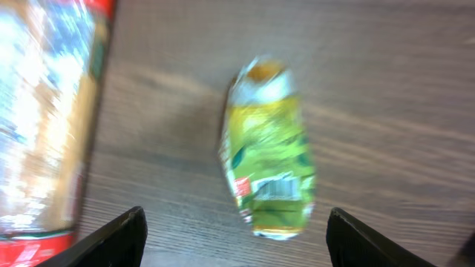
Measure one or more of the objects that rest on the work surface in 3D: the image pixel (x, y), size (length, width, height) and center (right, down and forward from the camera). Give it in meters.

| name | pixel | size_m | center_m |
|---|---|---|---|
| green snack packet | [265, 153] | [0.133, 0.068, 0.050] | [0.022, 0.011, 0.196] |

